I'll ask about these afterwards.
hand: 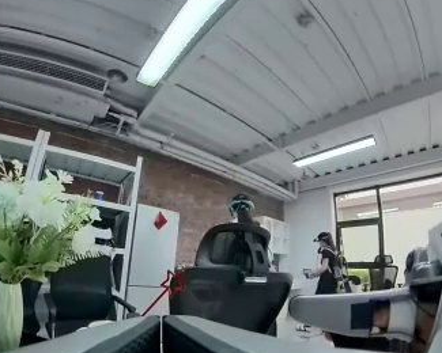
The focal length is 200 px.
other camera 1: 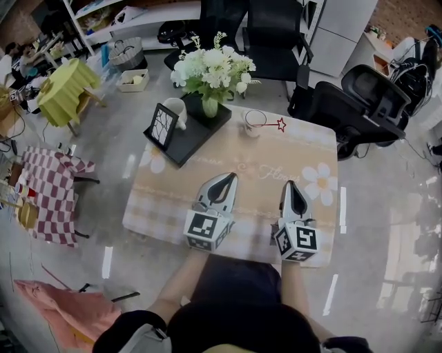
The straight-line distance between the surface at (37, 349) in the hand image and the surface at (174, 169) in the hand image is 3.13 meters.
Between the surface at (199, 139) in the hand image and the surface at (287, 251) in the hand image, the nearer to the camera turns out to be the surface at (199, 139) in the hand image.
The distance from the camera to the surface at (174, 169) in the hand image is 3.10 meters.
